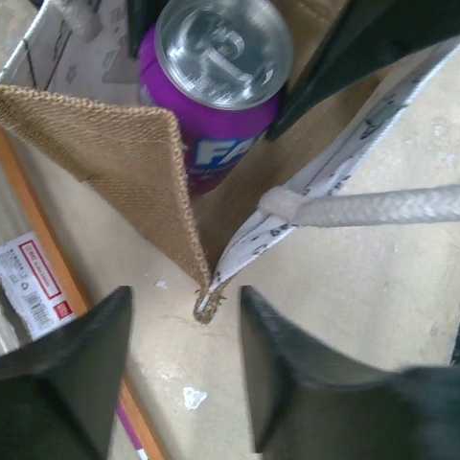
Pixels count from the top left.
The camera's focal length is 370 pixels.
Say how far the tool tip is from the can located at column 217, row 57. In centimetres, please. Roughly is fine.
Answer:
9 cm
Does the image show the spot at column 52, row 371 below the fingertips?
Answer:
yes
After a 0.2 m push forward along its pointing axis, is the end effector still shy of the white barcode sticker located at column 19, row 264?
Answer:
no
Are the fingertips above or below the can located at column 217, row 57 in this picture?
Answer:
below
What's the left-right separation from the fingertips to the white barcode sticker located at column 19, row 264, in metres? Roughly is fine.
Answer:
left: 0.12 m
